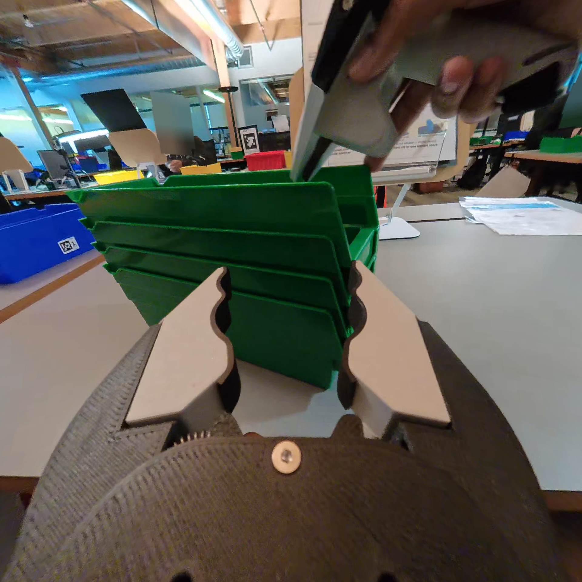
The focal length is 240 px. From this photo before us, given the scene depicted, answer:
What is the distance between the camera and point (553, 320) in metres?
0.29

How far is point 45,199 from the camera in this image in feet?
6.46

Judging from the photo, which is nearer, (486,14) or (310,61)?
(486,14)

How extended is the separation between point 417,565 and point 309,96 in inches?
8.36

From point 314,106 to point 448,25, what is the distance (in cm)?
7.9

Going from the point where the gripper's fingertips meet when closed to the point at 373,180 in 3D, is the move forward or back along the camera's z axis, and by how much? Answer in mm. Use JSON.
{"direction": "forward", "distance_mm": 321}

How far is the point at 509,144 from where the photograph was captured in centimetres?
349.7

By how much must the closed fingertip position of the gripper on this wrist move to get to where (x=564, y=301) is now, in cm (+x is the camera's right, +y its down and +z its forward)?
(35.7, 2.8, 16.6)

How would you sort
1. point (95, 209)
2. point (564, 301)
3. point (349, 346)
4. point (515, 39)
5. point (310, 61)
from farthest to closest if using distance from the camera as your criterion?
point (310, 61) > point (564, 301) > point (95, 209) > point (515, 39) > point (349, 346)

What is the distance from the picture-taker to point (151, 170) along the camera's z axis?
1.91 meters

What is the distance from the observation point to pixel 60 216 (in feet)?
1.84

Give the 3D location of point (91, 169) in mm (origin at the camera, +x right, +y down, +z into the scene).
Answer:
(-3489, -2128, 4281)

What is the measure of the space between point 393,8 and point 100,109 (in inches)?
84.41

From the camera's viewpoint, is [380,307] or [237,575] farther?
[380,307]

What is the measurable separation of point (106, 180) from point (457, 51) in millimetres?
2503

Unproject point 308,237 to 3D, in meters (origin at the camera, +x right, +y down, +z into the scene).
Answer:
(0.010, -0.032, 0.145)

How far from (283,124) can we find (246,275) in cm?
477.3

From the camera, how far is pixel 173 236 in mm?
199

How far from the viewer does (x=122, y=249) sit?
0.793ft

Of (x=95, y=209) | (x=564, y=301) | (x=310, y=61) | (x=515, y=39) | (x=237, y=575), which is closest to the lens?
(x=237, y=575)

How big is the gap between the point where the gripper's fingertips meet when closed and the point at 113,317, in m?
0.35

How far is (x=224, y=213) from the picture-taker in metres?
0.17

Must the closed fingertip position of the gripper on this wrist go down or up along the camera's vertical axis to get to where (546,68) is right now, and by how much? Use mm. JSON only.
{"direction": "up", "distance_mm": 101}

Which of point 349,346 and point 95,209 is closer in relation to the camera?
point 349,346

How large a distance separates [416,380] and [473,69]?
0.17 m

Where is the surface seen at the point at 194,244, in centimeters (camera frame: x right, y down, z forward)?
(-7.6, -3.7, 19.3)

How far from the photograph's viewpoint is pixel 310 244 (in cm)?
14.7
